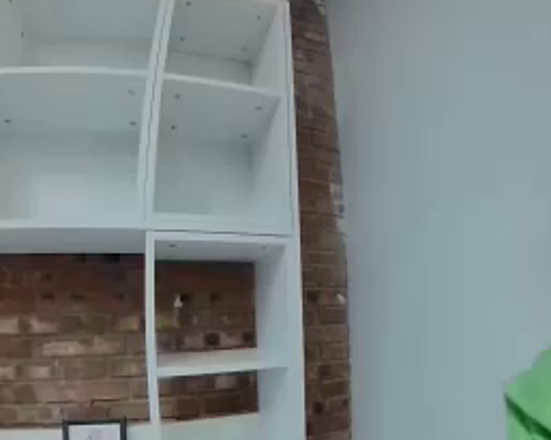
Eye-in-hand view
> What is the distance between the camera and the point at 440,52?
Depth: 77.7 centimeters.
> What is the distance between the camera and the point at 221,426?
Depth: 70.9 centimeters.
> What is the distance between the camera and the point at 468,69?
Depth: 69.3 centimeters.
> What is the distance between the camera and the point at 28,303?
Depth: 70.9 centimeters.
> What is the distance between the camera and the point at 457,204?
Depth: 69.2 centimeters.
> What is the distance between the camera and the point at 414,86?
Depth: 85.8 centimeters.
